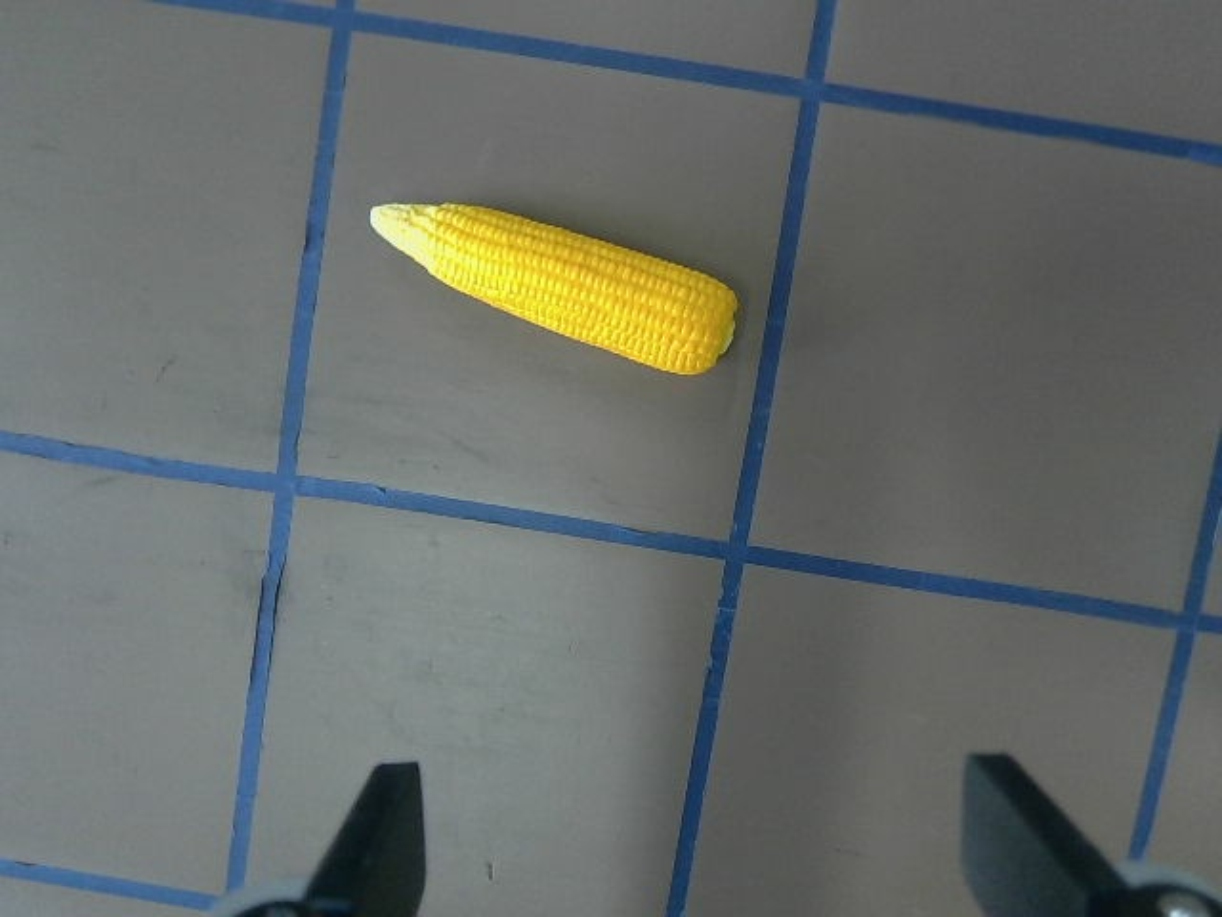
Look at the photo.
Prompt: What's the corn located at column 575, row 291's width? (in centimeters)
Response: 4.6 centimeters

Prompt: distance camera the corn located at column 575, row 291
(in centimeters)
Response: 41.0 centimeters

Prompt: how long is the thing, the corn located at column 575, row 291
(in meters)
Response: 0.184 meters

